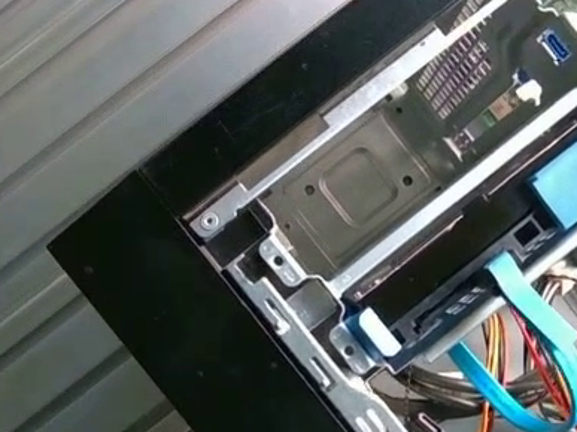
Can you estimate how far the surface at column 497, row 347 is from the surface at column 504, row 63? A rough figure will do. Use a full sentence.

The 3D distance between the surface at column 504, row 63 and the surface at column 497, row 347 comes to 13 cm.

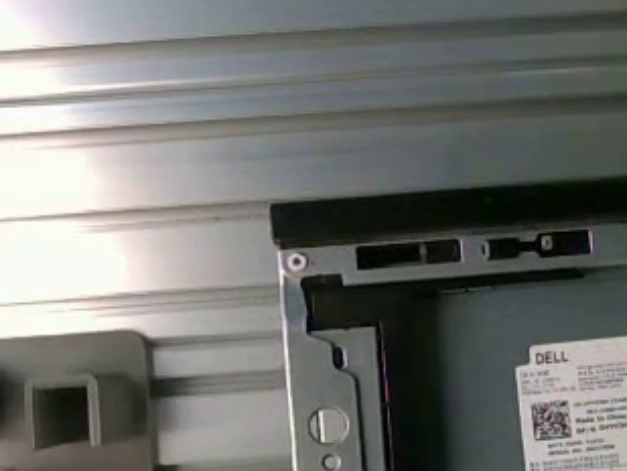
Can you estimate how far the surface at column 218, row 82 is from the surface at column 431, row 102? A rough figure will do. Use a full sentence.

The 3D distance between the surface at column 431, row 102 and the surface at column 218, row 82 comes to 10 cm.

